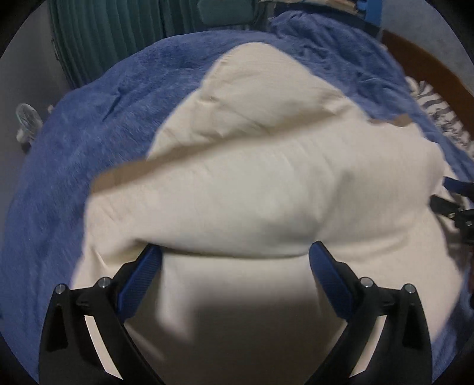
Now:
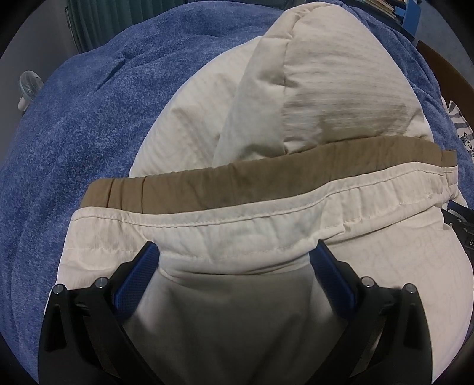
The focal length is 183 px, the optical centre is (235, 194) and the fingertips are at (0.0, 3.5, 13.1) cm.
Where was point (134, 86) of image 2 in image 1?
[135, 120]
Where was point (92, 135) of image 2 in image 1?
[111, 157]
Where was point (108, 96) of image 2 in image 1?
[117, 128]
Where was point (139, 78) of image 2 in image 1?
[138, 114]
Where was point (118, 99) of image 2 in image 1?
[125, 130]
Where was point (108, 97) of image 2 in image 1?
[118, 129]
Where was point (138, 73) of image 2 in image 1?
[137, 109]
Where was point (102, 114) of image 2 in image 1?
[116, 142]
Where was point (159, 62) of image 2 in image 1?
[150, 98]
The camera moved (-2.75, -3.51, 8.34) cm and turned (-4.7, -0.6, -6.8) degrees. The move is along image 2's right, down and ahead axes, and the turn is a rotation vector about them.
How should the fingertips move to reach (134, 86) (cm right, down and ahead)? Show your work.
Match in image 1: (135, 120)
Lens distortion: too large to triangulate
Depth by eye: about 17.6 cm
Right of the camera: about -12.8 cm
Down from the camera: about -13.6 cm
Offset = (right, down, depth) - fingertips = (-12.8, -13.6, 17.6) - (0.0, 3.5, 13.1) = (-12.8, -17.1, 4.5) cm
Between the fingers? no
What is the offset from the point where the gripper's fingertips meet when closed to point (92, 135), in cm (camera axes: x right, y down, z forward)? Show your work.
Match in image 1: (111, 157)
Lens distortion: too large to triangulate
Depth by eye: about 14.5 cm
Right of the camera: about -15.5 cm
Down from the camera: about -6.3 cm
Offset = (right, down, depth) - fingertips = (-15.5, -6.3, 14.5) - (0.0, 3.5, 13.1) = (-15.5, -9.8, 1.4) cm
Between the fingers? no
